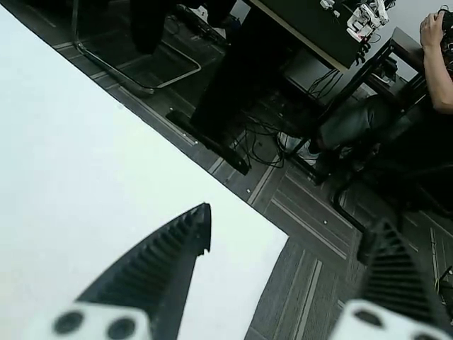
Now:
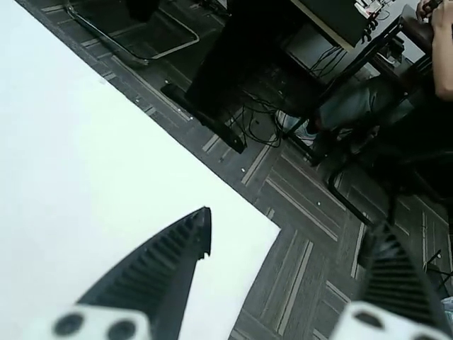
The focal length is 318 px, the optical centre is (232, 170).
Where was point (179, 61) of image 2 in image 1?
[183, 89]
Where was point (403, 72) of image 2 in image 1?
[399, 90]
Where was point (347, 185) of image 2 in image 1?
[352, 203]
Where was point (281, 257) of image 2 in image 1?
[290, 276]
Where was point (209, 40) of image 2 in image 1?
[210, 69]
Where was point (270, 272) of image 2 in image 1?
[279, 292]
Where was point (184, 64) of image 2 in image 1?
[187, 92]
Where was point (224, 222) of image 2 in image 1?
[234, 230]
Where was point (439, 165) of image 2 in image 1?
[441, 178]
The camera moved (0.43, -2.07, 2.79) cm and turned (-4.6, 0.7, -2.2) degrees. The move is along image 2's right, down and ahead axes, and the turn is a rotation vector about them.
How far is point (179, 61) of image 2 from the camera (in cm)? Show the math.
In image 1: (183, 89)
Lens distortion: small
With the camera's turn undone = (183, 89) rotated by (4.6, -0.7, 2.2) degrees = (181, 59)
Parallax in x = 181 - 179 = 2 px, too small to triangulate
Estimated depth ≈ 160.1 cm
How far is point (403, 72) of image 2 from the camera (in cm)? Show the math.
In image 1: (399, 90)
Lens distortion: small
With the camera's turn undone = (399, 90) rotated by (4.6, -0.7, 2.2) degrees = (401, 69)
Parallax in y = 69 - 72 = -3 px, too small to triangulate
Estimated depth ≈ 128.3 cm
